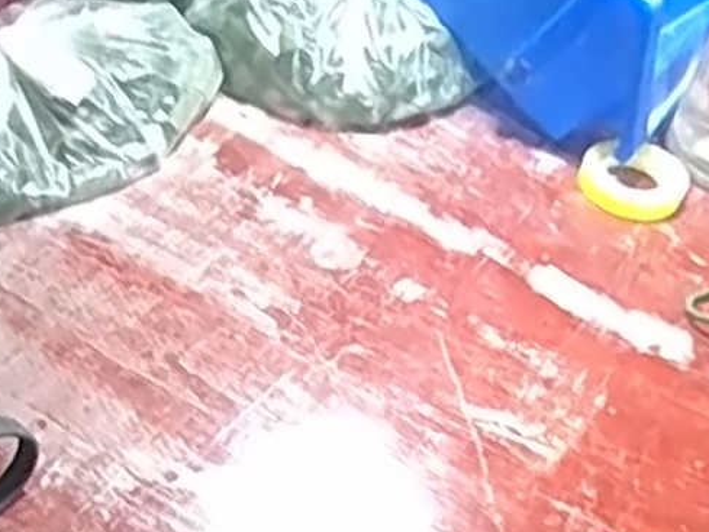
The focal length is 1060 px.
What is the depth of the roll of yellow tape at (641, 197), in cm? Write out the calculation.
Opposite edges: (576, 181), (691, 181)
Actual size: about 4.8 cm
Size in the image = 691 - 576 = 115 px
Depth = focal length * actual size / size in the image = 1060 * 4.8 / 115 = 44.2 cm
